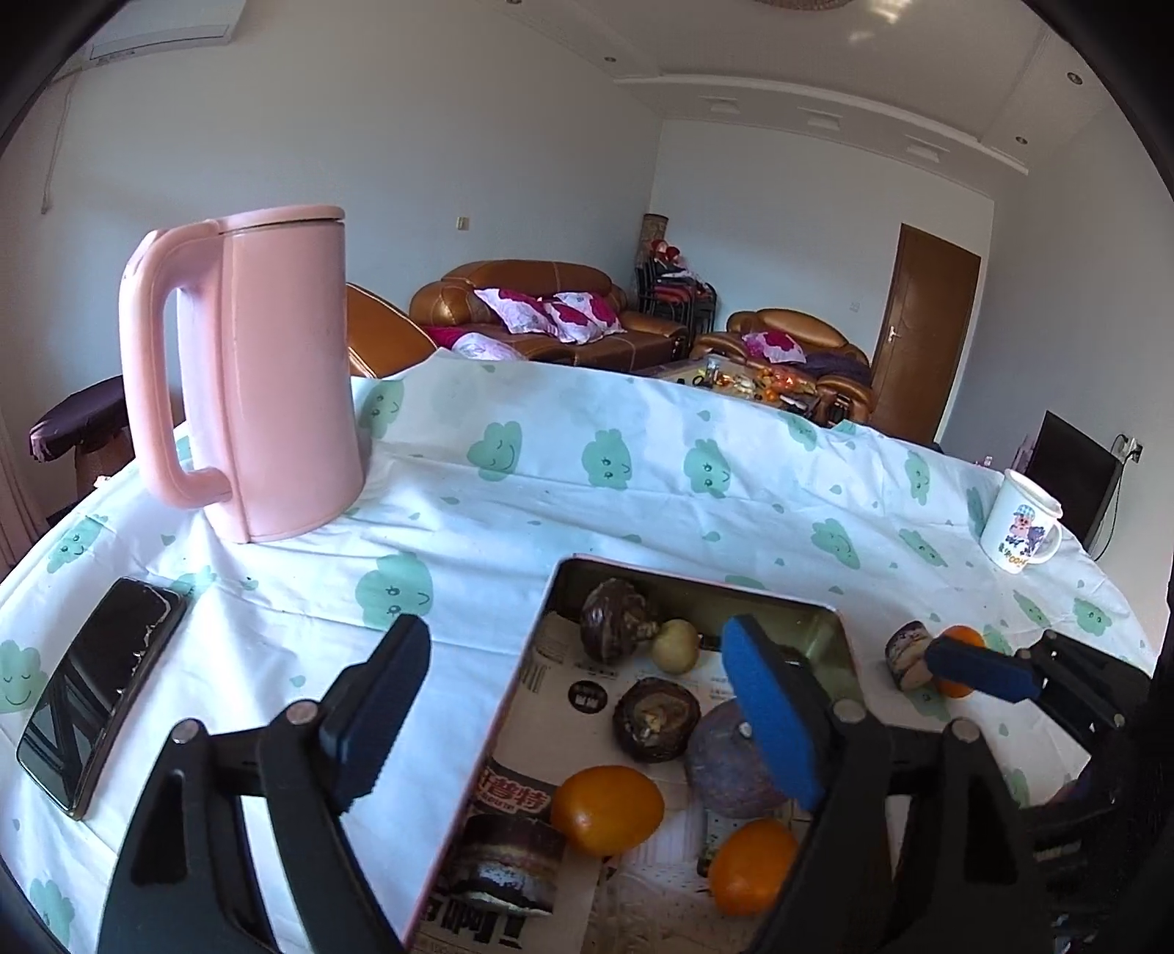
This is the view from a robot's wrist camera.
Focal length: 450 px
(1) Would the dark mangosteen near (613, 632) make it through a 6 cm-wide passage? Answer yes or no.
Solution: yes
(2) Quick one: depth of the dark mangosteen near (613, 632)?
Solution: I'd estimate 19.8 cm.
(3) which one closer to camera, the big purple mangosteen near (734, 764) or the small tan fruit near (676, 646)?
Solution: The big purple mangosteen, by the look of it.
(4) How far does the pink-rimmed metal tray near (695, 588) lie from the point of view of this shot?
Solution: Roughly 21.1 cm from the viewpoint.
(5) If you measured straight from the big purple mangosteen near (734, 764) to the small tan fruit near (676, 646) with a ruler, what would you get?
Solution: It's about 7.4 cm.
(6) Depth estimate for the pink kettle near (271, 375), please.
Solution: It's about 21.9 cm away.
